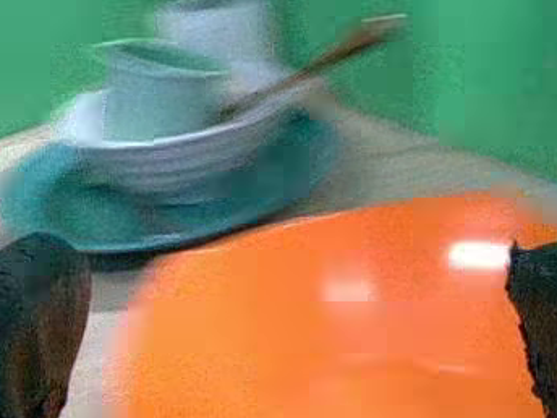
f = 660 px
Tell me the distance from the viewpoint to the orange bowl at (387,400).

Approximately 0.253 meters.

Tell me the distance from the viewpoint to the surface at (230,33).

Approximately 0.543 meters.

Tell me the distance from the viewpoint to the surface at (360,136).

Approximately 0.481 meters.

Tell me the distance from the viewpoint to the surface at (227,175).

Approximately 0.387 meters.

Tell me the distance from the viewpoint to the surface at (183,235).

Approximately 0.333 meters.

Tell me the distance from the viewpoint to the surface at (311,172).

Approximately 0.380 meters.

